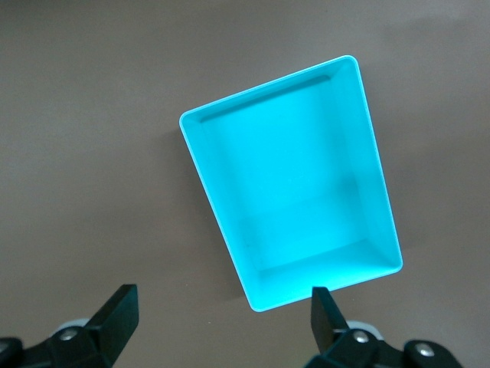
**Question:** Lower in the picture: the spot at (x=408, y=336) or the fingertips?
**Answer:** the spot at (x=408, y=336)

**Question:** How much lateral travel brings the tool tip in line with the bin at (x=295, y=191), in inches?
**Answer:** right by 3.8

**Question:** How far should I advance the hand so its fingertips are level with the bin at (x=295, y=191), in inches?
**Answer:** 13.9

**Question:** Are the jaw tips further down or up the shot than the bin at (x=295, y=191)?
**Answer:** down

